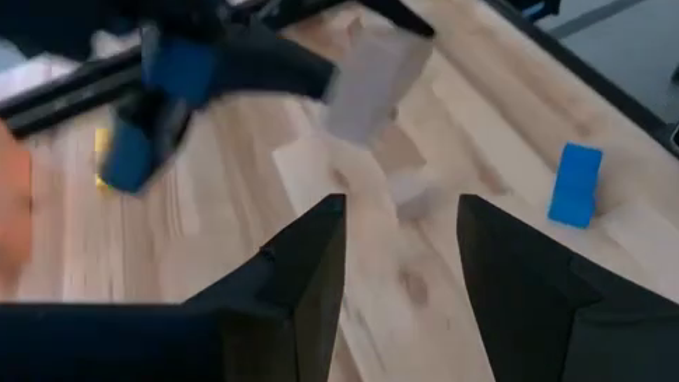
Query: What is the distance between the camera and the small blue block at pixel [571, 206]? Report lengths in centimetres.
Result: About 35.6 centimetres
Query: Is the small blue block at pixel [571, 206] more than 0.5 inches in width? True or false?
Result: True
